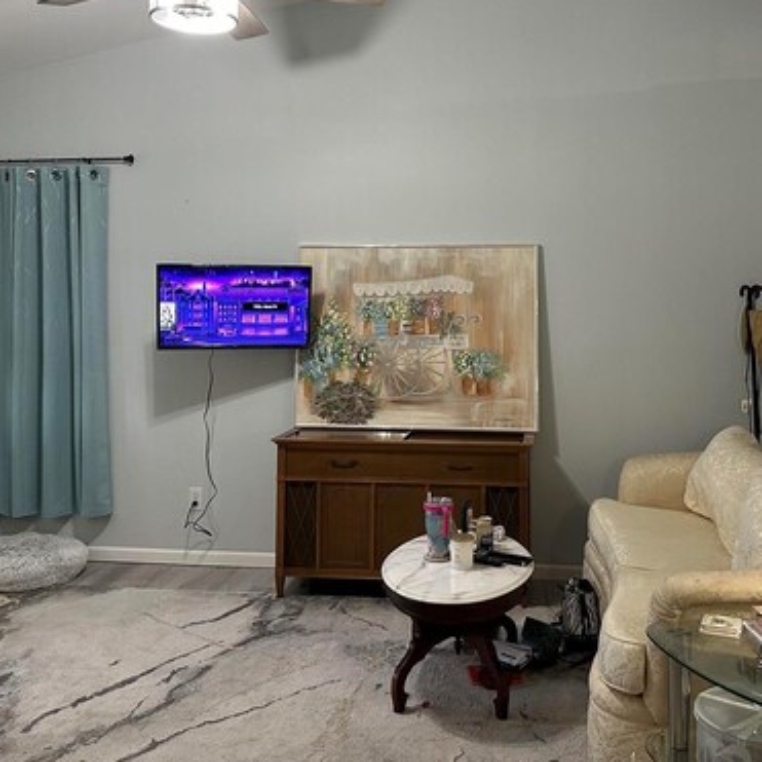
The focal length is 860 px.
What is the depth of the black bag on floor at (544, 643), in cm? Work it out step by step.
Opposite edges: (539, 619), (539, 669)
True size ≈ 19.3 cm
Size in the image = 669 - 619 = 50 px
Distance = focal length * true size / size in the image = 860 * 19.3 / 50 = 332.0 cm
